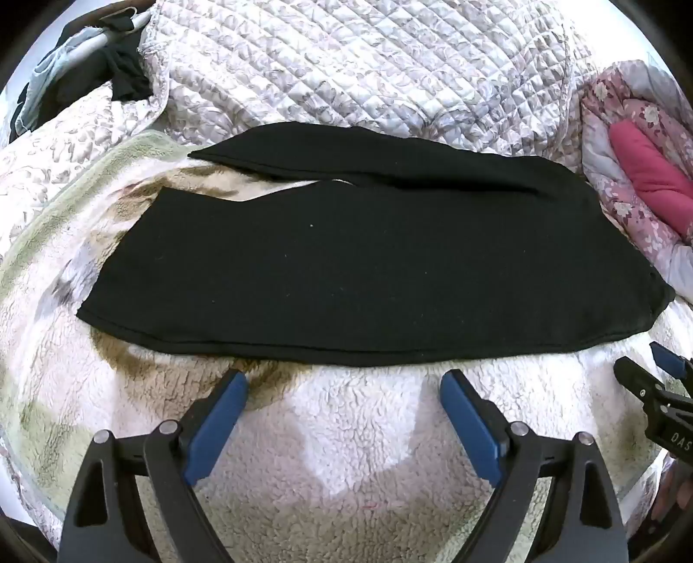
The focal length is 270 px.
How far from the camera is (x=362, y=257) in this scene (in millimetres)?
159

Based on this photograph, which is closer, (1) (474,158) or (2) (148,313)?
(2) (148,313)

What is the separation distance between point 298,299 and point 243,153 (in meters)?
0.222

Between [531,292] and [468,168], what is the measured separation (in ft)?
0.543

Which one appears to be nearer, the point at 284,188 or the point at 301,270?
the point at 301,270

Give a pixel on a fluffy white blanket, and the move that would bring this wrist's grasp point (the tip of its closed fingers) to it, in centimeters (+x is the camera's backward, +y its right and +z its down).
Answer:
[347, 455], offset (3.7, 0.2, 2.8)

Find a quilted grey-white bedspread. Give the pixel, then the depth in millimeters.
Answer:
(368, 73), 316 millimeters

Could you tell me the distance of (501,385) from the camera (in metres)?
0.110

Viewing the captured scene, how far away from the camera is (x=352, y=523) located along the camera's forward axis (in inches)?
2.90

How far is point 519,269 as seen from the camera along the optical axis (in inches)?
6.13

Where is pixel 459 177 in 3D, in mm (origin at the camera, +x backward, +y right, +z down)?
(-241, 123, -126)

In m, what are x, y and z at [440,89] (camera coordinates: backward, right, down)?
(-0.316, 0.161, -0.340)

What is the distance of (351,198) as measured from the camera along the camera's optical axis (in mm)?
215

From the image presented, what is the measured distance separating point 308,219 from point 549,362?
185 mm

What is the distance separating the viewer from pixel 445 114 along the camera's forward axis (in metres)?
0.340

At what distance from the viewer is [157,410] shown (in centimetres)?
9.9

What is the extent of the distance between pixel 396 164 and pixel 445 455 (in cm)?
25.5

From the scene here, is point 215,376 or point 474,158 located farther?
point 474,158

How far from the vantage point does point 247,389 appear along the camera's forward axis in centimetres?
10.9
